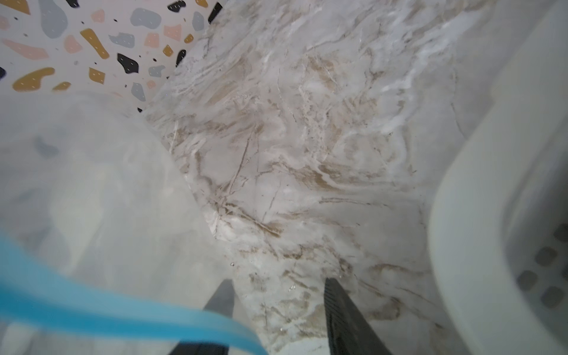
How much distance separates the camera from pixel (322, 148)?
200 mm

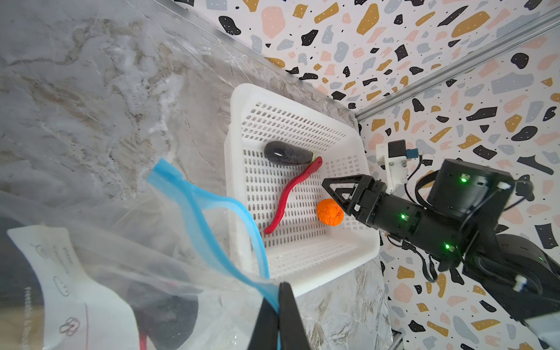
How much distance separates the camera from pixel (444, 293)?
586 mm

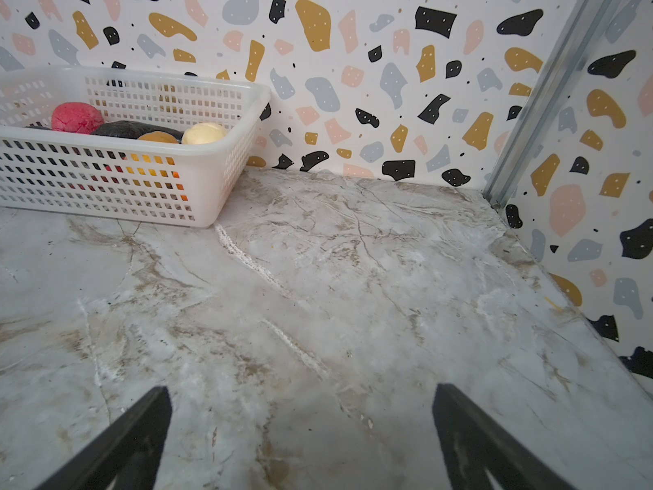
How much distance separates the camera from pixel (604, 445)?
199 mm

